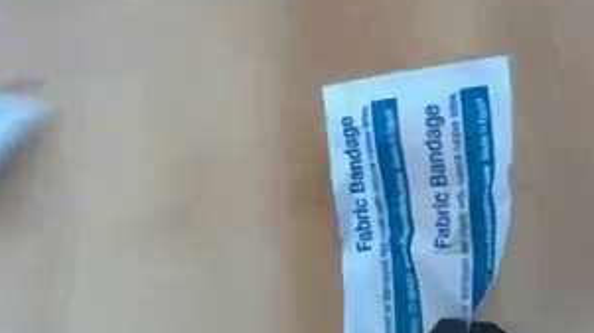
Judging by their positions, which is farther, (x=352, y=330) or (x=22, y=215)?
(x=22, y=215)

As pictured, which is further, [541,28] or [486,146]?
[541,28]

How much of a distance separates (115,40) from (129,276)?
0.057 meters

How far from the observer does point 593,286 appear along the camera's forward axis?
104 millimetres

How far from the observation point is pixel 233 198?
0.128 metres

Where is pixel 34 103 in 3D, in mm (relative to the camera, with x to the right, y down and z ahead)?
(-55, -13, 151)

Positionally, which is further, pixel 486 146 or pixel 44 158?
pixel 44 158

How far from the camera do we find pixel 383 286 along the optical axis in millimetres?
108

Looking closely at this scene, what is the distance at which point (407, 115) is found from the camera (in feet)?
0.377

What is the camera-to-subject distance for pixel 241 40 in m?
0.147

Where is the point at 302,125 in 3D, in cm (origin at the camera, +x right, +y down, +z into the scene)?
(0.2, -0.8, 13.3)

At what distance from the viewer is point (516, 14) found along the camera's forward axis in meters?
0.135

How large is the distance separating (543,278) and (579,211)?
0.015 meters

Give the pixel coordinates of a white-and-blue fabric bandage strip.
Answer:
(417,219)

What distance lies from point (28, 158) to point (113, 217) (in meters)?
0.025

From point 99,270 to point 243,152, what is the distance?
3.5 centimetres

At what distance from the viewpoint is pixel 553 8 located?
13.3 cm

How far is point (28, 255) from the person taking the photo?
13.3cm
